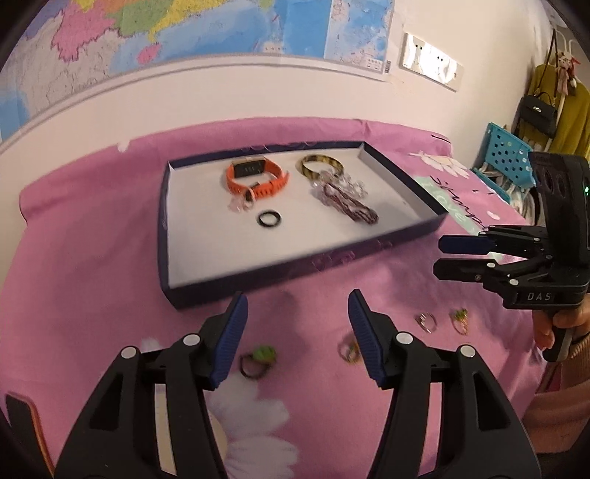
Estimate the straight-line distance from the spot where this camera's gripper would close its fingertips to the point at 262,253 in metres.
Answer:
0.07

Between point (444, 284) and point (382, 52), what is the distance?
1.374ft

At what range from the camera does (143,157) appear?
10.62 inches

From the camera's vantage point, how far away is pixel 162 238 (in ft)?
0.52

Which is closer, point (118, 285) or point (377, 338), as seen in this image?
point (377, 338)

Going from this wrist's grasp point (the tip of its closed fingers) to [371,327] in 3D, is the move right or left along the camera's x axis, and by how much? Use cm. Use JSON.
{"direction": "right", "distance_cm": 3.1}

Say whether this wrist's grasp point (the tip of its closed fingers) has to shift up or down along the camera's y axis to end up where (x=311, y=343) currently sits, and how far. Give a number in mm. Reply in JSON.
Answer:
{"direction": "down", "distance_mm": 38}

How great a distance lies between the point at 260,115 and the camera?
0.33m

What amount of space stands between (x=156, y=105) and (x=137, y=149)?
0.238ft

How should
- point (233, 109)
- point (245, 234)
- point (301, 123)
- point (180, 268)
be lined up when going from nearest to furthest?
point (180, 268) → point (245, 234) → point (233, 109) → point (301, 123)

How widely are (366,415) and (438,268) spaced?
0.12m

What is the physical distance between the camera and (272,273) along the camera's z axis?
15.8 cm

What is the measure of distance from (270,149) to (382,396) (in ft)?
0.97

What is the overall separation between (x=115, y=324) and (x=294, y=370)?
0.14 metres

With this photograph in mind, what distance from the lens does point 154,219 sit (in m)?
0.21

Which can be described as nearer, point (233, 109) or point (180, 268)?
point (180, 268)

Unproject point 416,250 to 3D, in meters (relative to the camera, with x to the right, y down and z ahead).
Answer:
(0.128, 0.014, 0.220)

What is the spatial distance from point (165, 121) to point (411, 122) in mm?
524

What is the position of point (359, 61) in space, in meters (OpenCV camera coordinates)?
(0.114, -0.322, 0.310)

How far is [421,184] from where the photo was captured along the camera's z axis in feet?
1.06

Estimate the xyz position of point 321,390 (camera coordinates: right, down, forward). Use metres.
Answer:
(0.016, 0.098, 0.121)

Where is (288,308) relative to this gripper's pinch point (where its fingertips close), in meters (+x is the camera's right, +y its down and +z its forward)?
(-0.006, 0.018, 0.031)

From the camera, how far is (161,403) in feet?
0.31

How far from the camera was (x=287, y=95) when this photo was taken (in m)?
0.32

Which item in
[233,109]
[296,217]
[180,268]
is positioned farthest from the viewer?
[233,109]

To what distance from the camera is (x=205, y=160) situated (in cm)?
25.7

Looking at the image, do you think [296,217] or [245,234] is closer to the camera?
[245,234]
